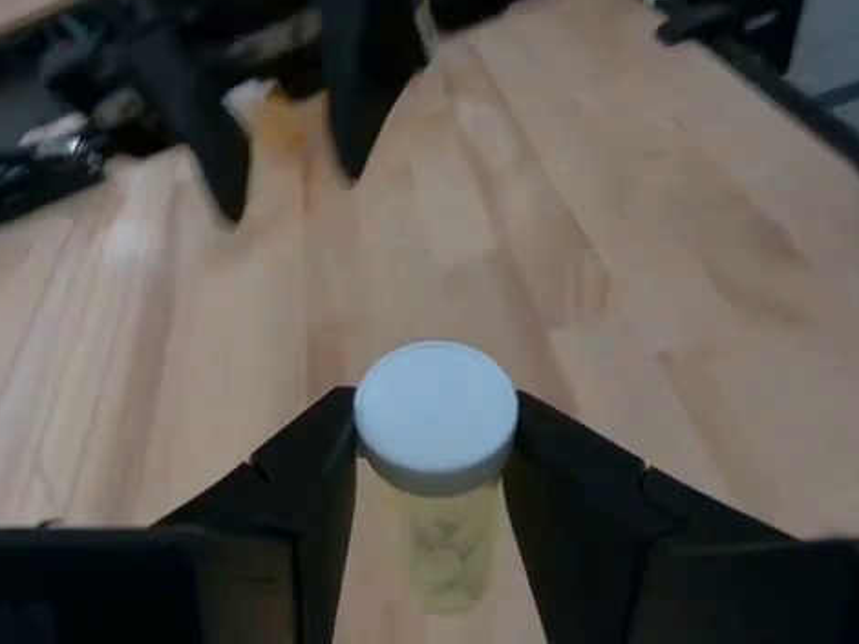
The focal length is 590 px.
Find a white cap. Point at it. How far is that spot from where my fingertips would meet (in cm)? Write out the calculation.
Where the fingertips would meet: pixel (438, 425), depth ≈ 11.0 cm
White cap: pixel (435, 394), depth ≈ 9.6 cm
Ahead = object depth - fingertip depth = 9.6 - 11.0 = -1.4 cm
Right of the fingertips ≈ -0.2 cm
Down from the fingertips ≈ -0.7 cm
Distance = √(ahead² + right² + down²) = √((-1.4)² + (-0.2)² + (-0.7)²) = 1.6 cm
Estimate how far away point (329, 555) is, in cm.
7.9
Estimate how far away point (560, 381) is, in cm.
30.7
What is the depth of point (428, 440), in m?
0.090
